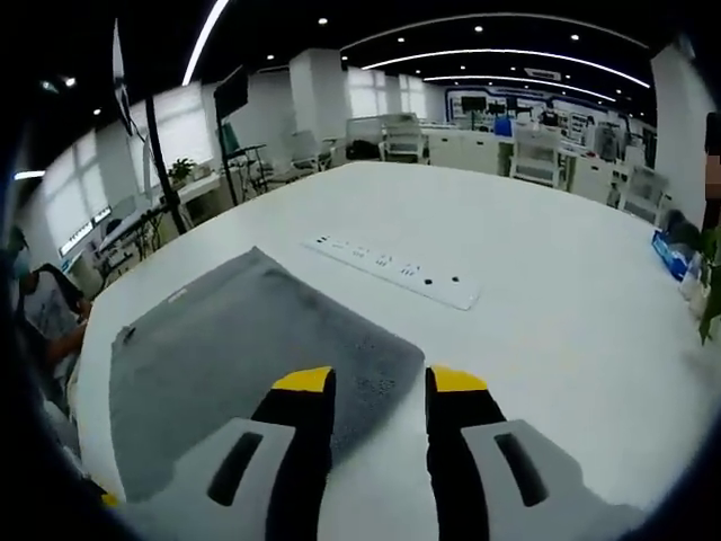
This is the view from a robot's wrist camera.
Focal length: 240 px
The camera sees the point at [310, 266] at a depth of 0.330 metres.
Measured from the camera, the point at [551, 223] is 0.369 metres away.
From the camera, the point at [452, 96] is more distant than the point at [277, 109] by 1.393 metres.
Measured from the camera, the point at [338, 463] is 0.120 metres away.
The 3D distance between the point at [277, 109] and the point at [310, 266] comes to 5.135 metres.
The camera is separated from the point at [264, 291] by 0.291 metres.
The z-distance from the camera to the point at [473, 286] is 0.258 metres.
